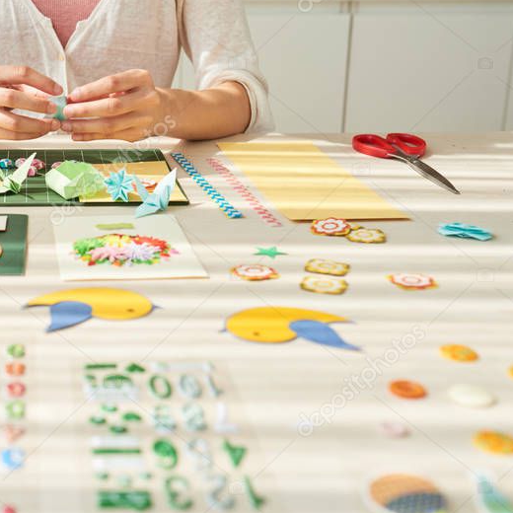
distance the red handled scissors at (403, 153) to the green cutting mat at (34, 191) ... 0.44 metres
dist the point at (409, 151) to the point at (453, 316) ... 0.47 metres
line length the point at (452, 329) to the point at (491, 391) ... 0.09 metres
